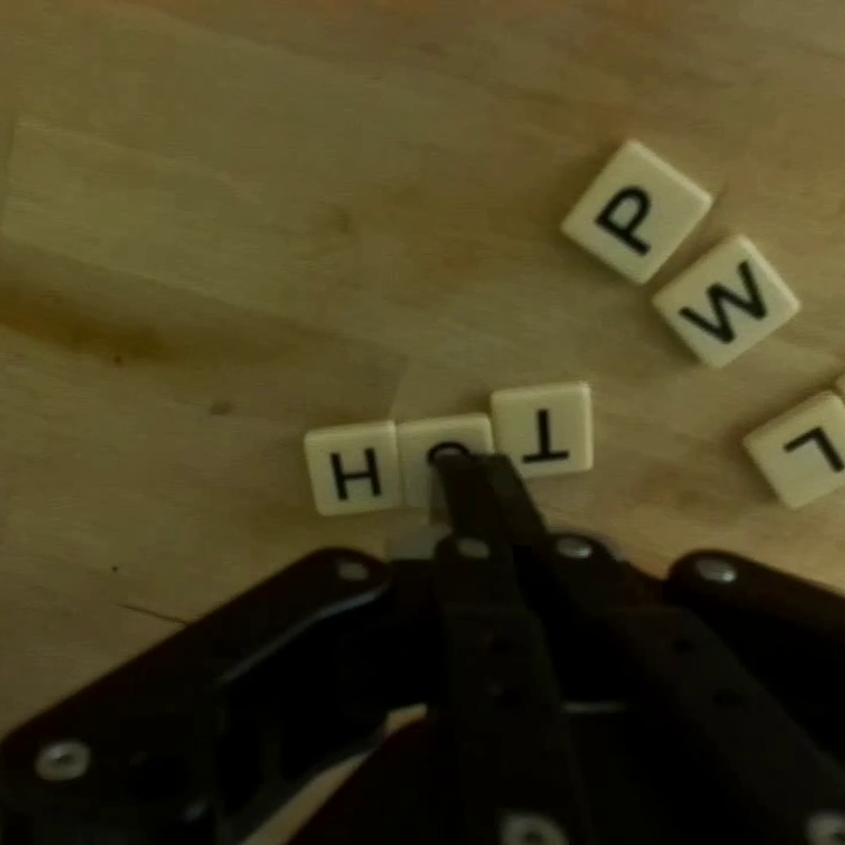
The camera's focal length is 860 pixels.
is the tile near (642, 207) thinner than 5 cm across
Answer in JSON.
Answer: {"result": true}
